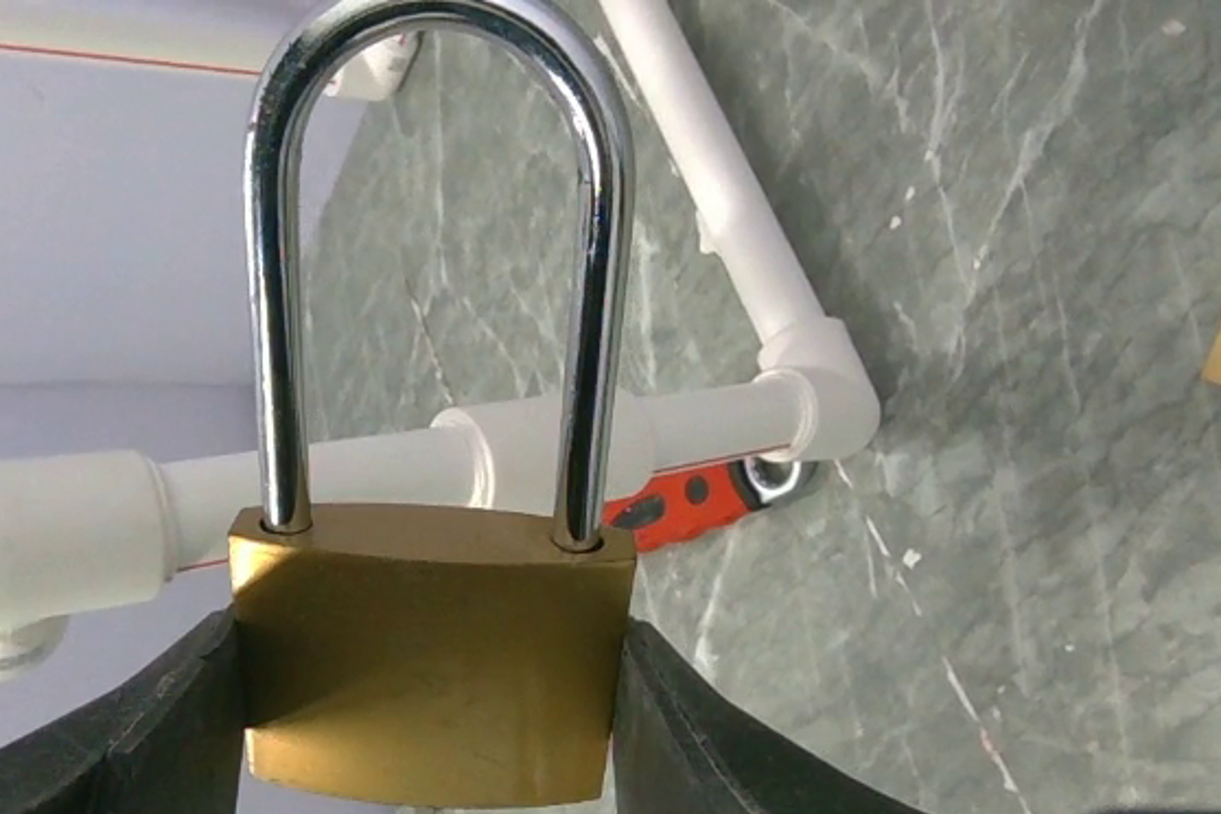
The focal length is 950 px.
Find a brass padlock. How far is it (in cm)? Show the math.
Position in the image: (432, 618)
Opposite edges: (259, 403), (611, 403)
Span in pixels = 611 − 259 = 352 px
True span ≈ 4.6 cm
Distance from the camera = focal length × true span / span in pixels = 950 × 4.6 / 352 = 12.4 cm
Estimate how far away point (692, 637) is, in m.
0.452
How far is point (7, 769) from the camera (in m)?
0.086
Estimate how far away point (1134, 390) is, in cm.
28.2
